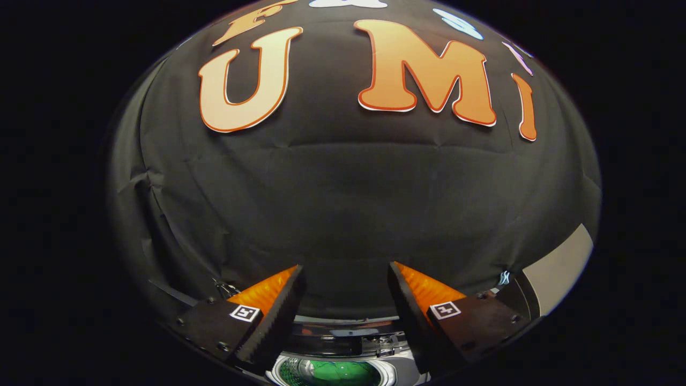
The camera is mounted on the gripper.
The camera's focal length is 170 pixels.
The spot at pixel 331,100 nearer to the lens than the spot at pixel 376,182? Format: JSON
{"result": true}
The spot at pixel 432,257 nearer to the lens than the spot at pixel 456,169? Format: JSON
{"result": false}
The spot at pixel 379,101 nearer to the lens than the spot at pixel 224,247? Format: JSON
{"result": true}
